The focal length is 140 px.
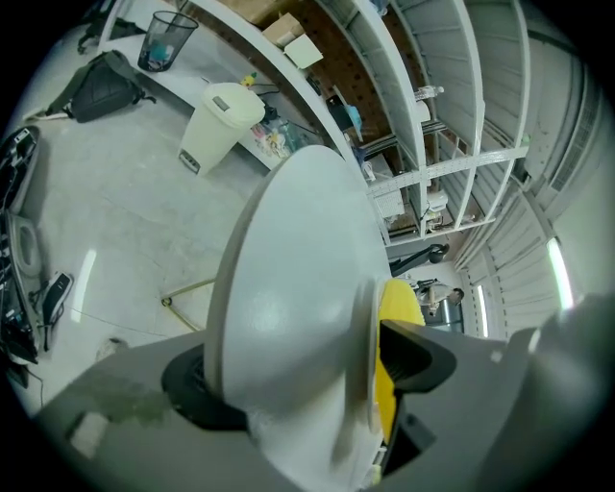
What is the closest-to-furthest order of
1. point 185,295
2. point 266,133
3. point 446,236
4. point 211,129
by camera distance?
point 211,129 → point 185,295 → point 266,133 → point 446,236

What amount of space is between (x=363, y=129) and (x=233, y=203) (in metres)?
1.253

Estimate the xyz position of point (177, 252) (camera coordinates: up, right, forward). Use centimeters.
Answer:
(-0.9, -52.6, 45.3)

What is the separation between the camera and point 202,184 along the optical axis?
57.9 centimetres

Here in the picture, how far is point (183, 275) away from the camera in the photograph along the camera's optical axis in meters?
0.456

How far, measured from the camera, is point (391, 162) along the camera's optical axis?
47.56 inches

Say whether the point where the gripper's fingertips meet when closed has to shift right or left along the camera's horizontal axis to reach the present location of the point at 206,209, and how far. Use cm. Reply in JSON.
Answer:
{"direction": "left", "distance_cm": 50.2}

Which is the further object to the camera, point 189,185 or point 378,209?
point 378,209

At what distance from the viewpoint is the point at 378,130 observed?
1009 mm

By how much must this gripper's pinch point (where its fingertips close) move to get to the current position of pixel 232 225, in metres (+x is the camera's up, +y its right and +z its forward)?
(0.181, -0.416, 0.581)

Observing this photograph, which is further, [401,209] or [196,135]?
[401,209]

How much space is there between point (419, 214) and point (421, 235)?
32.5 cm

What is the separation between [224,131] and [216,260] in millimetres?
526

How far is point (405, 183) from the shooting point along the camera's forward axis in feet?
2.754

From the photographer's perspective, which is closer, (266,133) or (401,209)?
(266,133)

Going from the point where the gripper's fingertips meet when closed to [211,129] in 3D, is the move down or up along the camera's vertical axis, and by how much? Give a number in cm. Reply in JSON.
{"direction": "up", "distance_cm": 48.3}

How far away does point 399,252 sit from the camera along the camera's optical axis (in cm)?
222.9

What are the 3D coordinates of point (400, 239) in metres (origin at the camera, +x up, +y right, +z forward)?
(0.126, 1.081, 1.603)

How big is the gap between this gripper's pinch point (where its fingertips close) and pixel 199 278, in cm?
61.9

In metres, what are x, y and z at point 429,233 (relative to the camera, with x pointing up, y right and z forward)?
(0.183, 1.337, 1.380)

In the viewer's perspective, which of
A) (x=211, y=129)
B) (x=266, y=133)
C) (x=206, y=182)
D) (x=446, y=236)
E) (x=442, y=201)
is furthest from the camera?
(x=446, y=236)

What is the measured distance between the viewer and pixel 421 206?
3.329 feet

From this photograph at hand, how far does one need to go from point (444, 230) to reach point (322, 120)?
172.6cm

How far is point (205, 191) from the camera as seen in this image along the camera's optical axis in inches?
23.22

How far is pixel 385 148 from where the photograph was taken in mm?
1103

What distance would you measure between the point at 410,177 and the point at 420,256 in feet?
1.956

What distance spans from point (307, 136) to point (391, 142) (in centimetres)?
76.7
